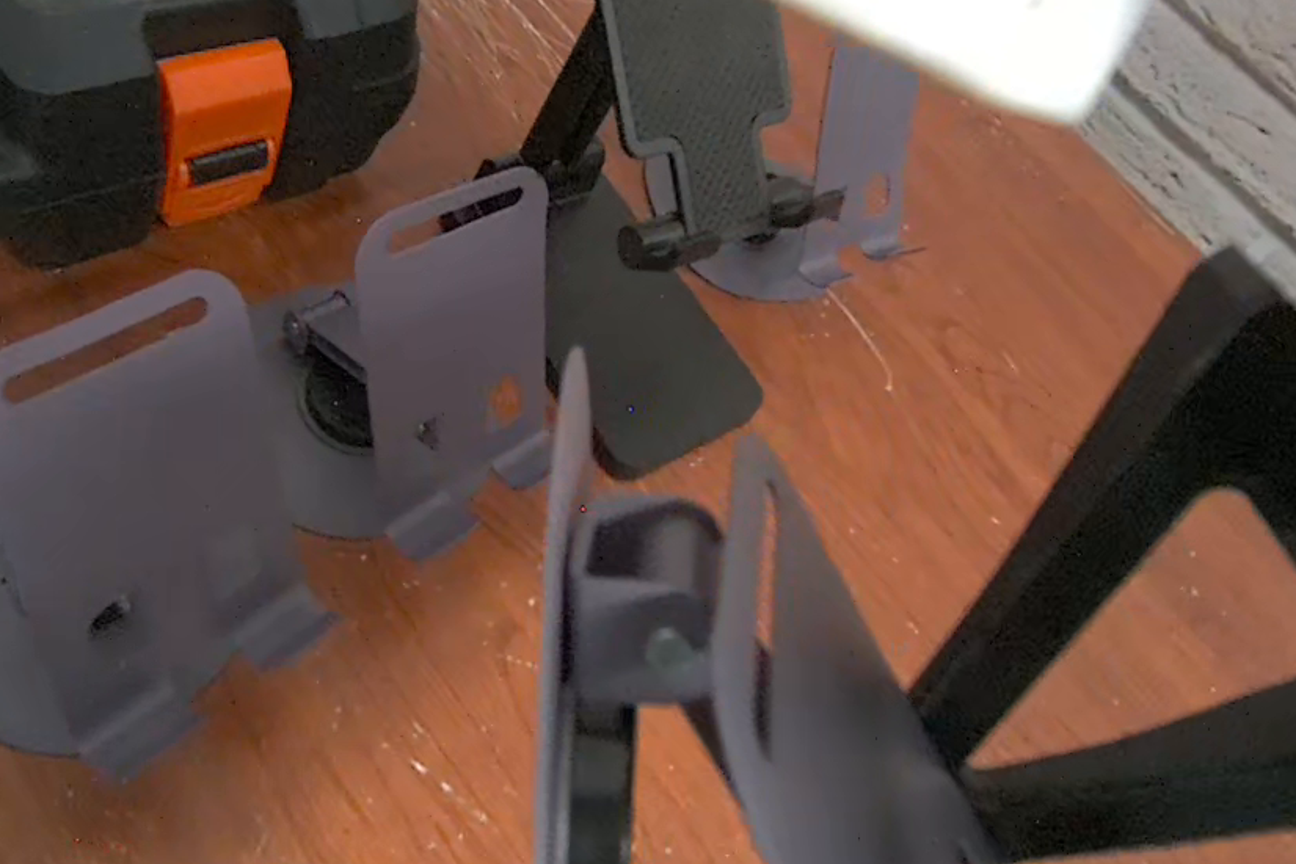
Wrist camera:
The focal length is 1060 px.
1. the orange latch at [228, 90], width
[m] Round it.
Looks like 0.03 m.
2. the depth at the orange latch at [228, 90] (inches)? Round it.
It's roughly 11 in from the lens.
